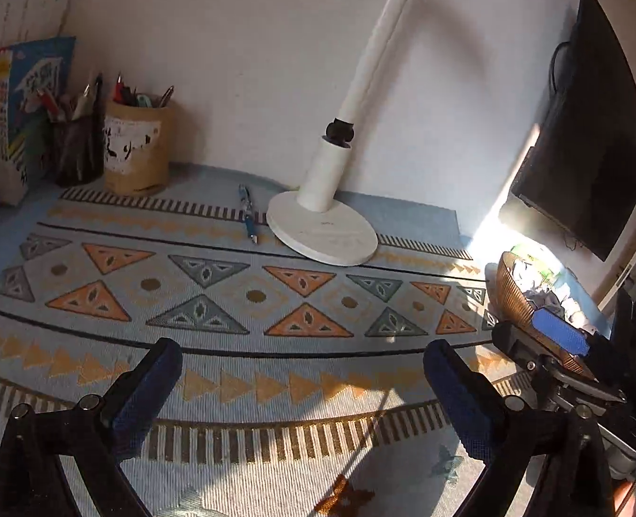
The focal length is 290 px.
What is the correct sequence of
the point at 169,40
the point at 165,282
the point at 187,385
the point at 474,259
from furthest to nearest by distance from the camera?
the point at 474,259
the point at 169,40
the point at 165,282
the point at 187,385

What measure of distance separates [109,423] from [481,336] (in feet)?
1.331

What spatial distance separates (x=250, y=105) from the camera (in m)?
0.362

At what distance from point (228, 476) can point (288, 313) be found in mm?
156

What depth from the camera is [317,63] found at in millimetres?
340

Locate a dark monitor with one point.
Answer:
[596, 131]

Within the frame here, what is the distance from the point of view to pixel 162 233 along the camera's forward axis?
0.285 meters

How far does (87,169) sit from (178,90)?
169 mm

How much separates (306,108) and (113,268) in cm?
32.9

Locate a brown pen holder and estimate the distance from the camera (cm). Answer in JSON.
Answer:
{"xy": [138, 150], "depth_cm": 27.6}

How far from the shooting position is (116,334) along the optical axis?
17.9 cm

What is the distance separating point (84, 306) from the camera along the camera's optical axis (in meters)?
0.181

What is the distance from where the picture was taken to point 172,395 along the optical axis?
0.165 meters

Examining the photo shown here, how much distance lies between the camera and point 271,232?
0.358 meters

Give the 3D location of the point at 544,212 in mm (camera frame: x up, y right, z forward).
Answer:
(98, 490, 479)

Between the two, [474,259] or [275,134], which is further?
[474,259]

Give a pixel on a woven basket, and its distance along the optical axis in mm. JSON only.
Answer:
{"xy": [516, 296], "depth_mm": 304}

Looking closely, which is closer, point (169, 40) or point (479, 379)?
point (479, 379)

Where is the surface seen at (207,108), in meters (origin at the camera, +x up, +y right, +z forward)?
(0.212, -0.152, 0.348)

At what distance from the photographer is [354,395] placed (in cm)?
21.8

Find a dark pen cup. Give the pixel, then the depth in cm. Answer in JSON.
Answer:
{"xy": [77, 150], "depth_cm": 26.5}

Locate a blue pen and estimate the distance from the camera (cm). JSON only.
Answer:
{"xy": [248, 216], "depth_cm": 35.1}

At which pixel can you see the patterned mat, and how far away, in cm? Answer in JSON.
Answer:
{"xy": [219, 320], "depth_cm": 23.1}
